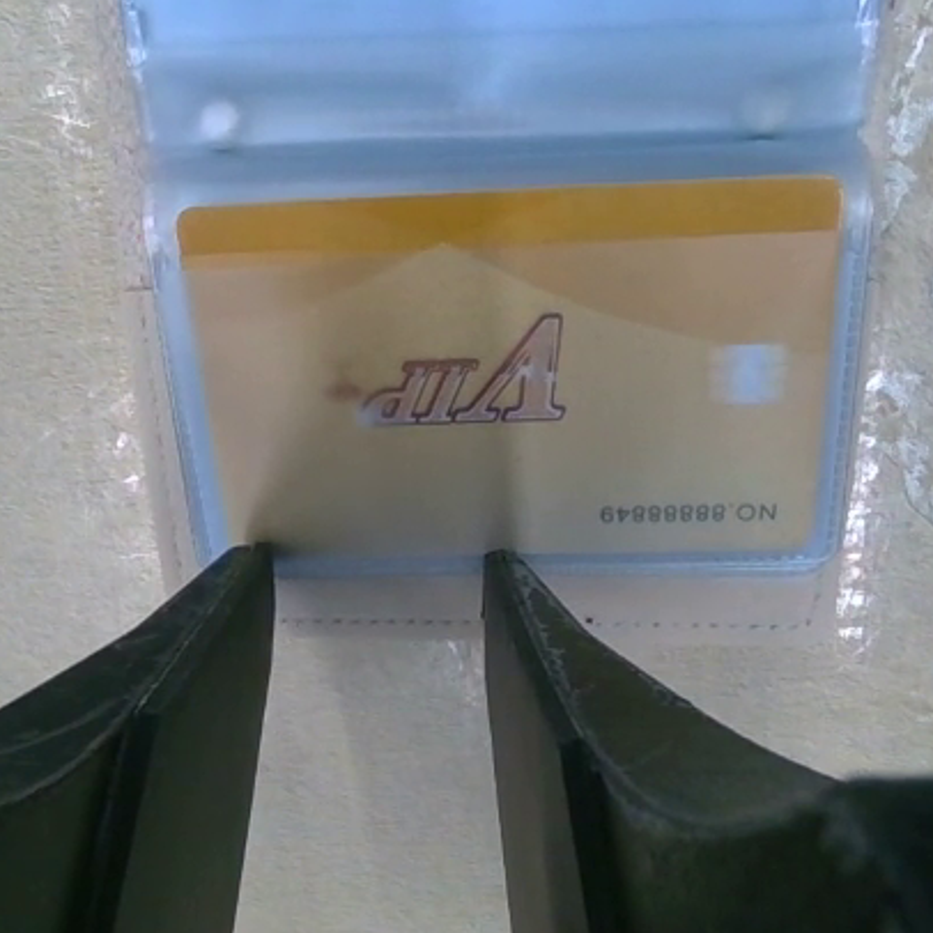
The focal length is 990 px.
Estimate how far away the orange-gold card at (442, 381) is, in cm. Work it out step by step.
Actual span ~ 8.8 cm
Endpoints: (201, 392), (832, 364)
Span in the image = sqrt((832 - 201)**2 + (392 - 364)**2) = 632 px
Distance from the camera = focal length * actual span / span in the image = 990 * 8.8 / 632 = 13.8 cm
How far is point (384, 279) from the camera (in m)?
0.134
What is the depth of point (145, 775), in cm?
7.7
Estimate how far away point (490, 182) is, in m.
0.133
